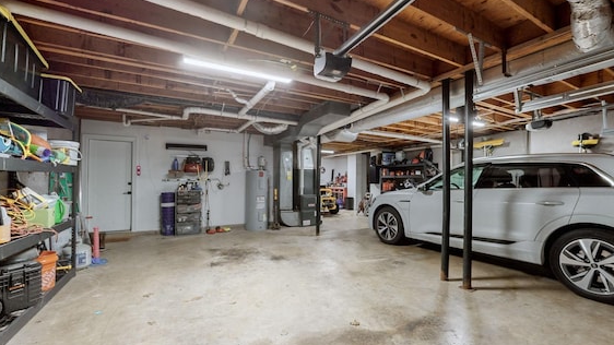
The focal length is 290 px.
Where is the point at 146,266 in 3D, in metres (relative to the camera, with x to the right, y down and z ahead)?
(-2.02, 1.20, 3.67)

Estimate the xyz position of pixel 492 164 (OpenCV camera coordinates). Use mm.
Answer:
(2314, -98, 3505)

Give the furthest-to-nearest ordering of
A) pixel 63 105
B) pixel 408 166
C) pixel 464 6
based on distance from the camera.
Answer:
pixel 408 166 > pixel 63 105 > pixel 464 6

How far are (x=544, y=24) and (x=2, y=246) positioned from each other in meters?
4.18

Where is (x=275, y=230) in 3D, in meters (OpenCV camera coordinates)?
(-0.68, 1.29, 6.29)

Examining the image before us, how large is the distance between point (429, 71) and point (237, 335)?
325cm

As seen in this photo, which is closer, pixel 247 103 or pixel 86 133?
pixel 247 103

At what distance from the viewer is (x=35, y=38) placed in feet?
8.58

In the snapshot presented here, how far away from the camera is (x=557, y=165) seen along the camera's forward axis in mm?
2941

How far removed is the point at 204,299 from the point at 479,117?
5460 mm

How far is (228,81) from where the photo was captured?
11.7ft

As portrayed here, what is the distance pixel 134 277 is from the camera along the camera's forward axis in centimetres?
326

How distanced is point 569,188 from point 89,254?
5.49 meters

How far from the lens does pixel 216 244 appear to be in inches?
195

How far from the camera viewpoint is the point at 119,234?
578cm

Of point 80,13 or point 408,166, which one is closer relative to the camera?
point 80,13

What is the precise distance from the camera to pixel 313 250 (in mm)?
4431

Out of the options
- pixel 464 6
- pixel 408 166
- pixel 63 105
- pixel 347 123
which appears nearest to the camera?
pixel 464 6

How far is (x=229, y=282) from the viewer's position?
3.06m

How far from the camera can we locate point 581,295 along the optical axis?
2.53 m

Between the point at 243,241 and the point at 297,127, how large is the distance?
2.35m

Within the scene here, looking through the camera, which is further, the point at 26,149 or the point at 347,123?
the point at 347,123

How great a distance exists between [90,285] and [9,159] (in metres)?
1.63
